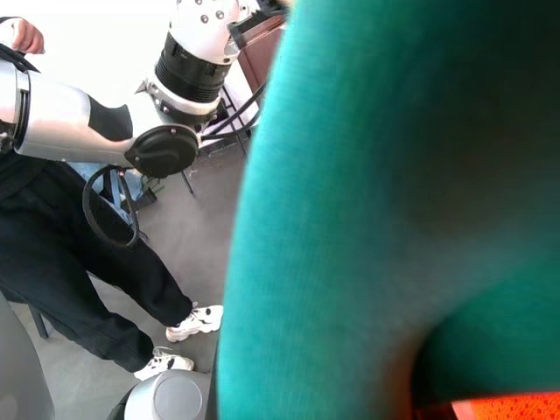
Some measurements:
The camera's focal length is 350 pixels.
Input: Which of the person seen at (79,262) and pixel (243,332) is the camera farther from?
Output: the person seen at (79,262)
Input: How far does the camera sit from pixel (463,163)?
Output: roughly 5cm
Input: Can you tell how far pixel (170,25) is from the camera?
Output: roughly 26cm
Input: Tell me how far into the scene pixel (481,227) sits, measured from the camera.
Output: roughly 6cm
